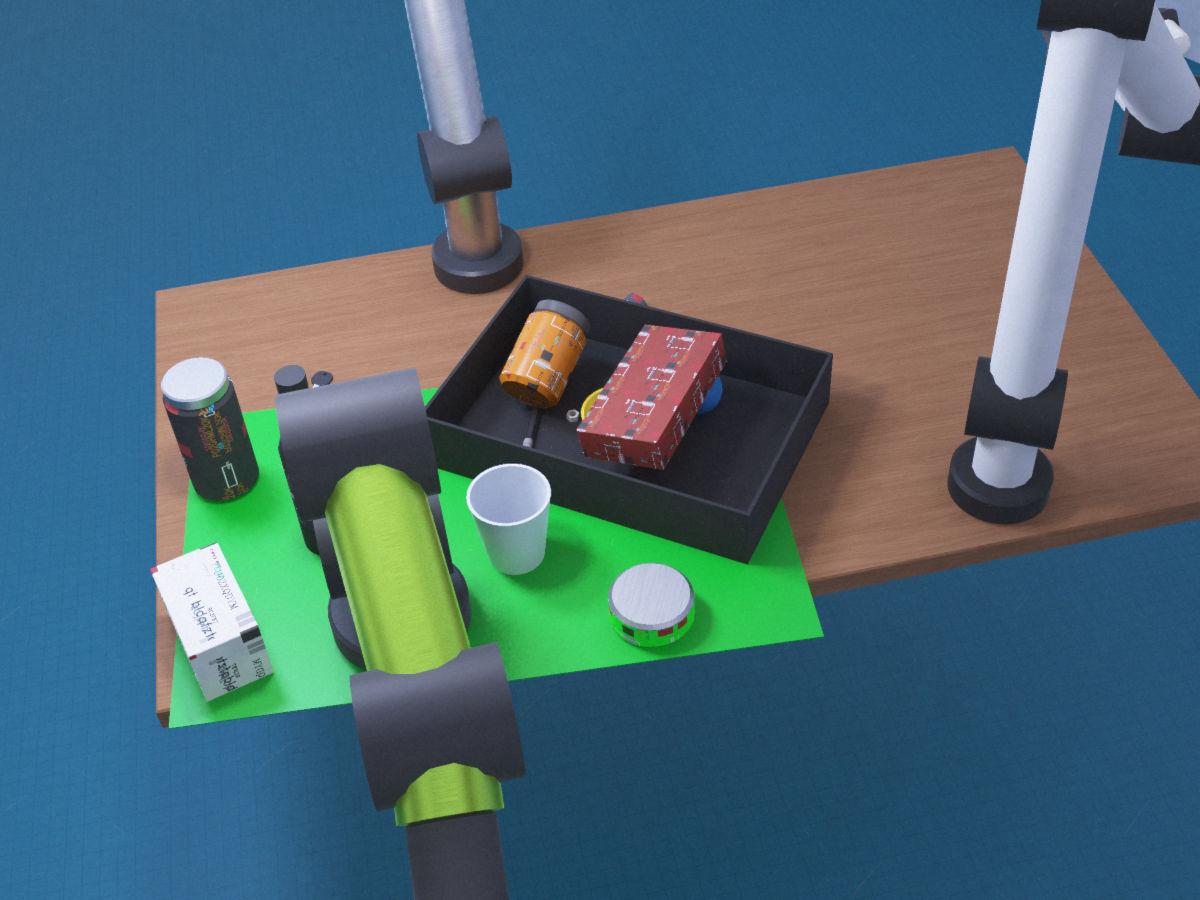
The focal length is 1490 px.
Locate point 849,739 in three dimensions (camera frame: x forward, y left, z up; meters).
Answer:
(2.117, -0.355, -0.412)

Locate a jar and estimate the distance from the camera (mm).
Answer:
[545,354], 1638 mm

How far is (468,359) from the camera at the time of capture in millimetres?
1668

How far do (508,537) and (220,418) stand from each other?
1.094 feet

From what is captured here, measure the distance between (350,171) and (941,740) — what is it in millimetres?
1784

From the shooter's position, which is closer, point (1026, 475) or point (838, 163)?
point (1026, 475)

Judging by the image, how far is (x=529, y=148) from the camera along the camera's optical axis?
320.1cm

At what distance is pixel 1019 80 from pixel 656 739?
1895 millimetres

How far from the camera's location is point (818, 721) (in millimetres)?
2141

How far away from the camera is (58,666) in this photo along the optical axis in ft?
7.476

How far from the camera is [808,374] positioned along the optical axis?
1.667 meters

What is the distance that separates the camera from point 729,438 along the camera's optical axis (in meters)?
1.653

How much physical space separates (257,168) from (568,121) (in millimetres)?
681

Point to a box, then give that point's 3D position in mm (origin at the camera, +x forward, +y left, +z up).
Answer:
[212,621], at (1416, 369, -163)

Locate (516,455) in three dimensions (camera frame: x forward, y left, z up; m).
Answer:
(1.569, 0.088, -0.006)

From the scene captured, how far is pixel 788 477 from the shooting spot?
159.6 centimetres

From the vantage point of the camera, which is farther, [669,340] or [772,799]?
[772,799]

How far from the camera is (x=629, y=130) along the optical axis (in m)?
3.230

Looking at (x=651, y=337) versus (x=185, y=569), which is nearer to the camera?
(x=185, y=569)
